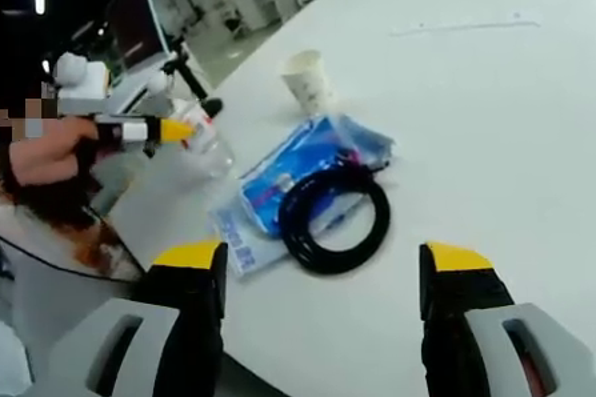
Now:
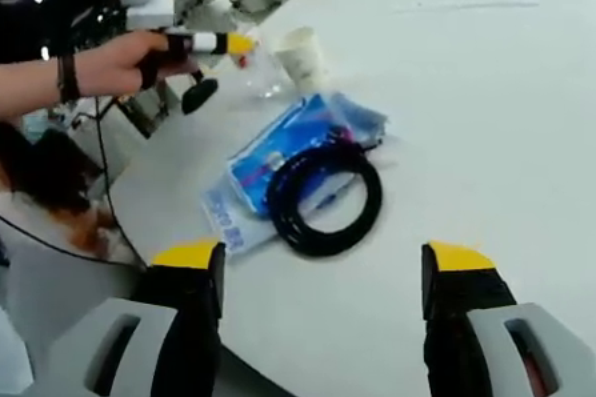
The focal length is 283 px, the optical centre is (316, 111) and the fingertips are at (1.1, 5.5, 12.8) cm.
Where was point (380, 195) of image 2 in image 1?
[388, 214]
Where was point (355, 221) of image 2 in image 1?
[364, 240]
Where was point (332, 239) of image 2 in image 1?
[342, 257]
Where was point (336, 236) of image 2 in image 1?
[345, 254]
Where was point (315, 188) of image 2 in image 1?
[324, 208]
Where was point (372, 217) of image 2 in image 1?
[380, 236]
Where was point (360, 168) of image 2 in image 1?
[368, 188]
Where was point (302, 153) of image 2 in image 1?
[311, 175]
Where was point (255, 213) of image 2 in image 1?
[266, 233]
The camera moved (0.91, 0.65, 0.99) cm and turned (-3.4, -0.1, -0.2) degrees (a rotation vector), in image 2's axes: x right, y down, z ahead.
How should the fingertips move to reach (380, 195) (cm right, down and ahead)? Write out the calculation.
Match in image 1: (388, 214)
Lens distortion: small
Corrected for the turn = (388, 214) rotated by (3.4, 0.1, 0.2) degrees = (387, 196)
Shift in x = 387 - 380 = 7 px, too small to triangulate
Estimated depth ~ 22.4 cm
Right of the camera ~ 5.3 cm
Down from the camera ~ 7.0 cm
Offset = (right, down, depth) - fingertips = (5.3, 7.0, 22.4) - (1.1, 5.5, 12.8) = (4.2, 1.5, 9.6) cm
Between the fingers? no
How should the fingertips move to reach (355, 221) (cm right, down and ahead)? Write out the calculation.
Match in image 1: (364, 240)
Lens distortion: too large to triangulate
Estimated depth ~ 21.5 cm
Right of the camera ~ 3.2 cm
Down from the camera ~ 8.9 cm
Offset = (right, down, depth) - fingertips = (3.2, 8.9, 21.5) - (1.1, 5.5, 12.8) = (2.1, 3.4, 8.7) cm
Between the fingers? no
